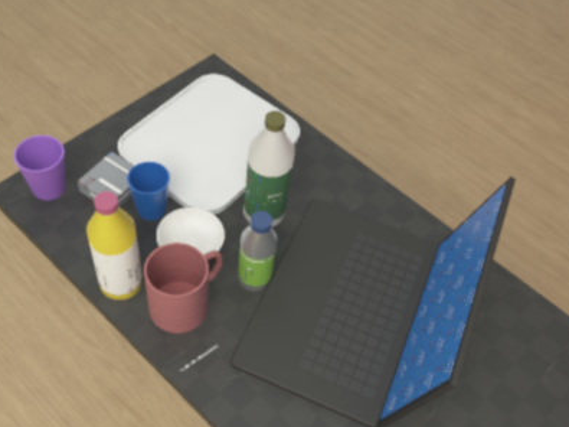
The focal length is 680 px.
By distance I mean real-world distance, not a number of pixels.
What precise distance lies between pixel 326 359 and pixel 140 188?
407 millimetres

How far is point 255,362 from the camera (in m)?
0.966

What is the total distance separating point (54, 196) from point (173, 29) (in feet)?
4.809

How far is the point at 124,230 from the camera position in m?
0.907

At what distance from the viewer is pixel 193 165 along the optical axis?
118.5 centimetres

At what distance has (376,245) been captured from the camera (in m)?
1.109

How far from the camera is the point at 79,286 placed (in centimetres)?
102.7

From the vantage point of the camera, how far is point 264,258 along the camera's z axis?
97.9 cm

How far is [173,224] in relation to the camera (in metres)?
1.095

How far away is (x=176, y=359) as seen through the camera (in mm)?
969

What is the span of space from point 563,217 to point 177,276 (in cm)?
146.2

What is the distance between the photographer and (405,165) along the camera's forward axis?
2156 mm

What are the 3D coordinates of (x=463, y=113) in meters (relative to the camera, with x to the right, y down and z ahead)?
(0.595, -0.333, 2.320)

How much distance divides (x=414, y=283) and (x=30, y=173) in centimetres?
61.9

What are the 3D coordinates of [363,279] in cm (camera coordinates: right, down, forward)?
(12.3, 10.2, 106.9)

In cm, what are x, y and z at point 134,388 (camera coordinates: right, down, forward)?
(-36.4, 42.5, 163.4)
